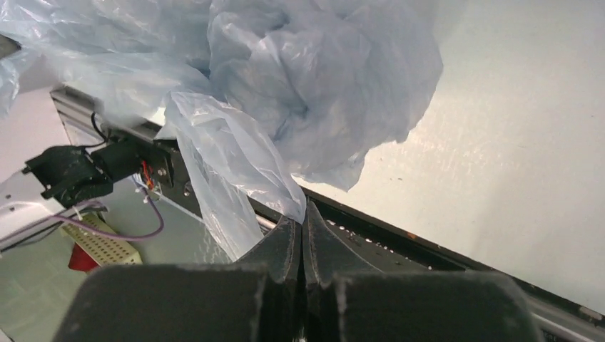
Query: What distance is there between the spot at [23, 177] and the spot at [503, 16], in cm?
Result: 57.4
Query: Estimate the camera's range to the spot at [48, 221]. Measure in cm.
Result: 74.0
Query: The spot at [392, 156] further away than the spot at [97, 194]? Write 1 for yes and 0 for no.
Result: 0
Query: Give an estimate of the distance between the spot at [97, 194] and the spot at [377, 183]. Measure in cm.
Result: 44.0
Query: Distance of the spot at [377, 183] from the lens, in cm?
Result: 30.3
Query: Camera-to-spot at [503, 16] range, in cm?
Result: 19.4
Query: Checking: how far is the spot at [48, 221] from the spot at [435, 25], in cm?
Result: 91.6
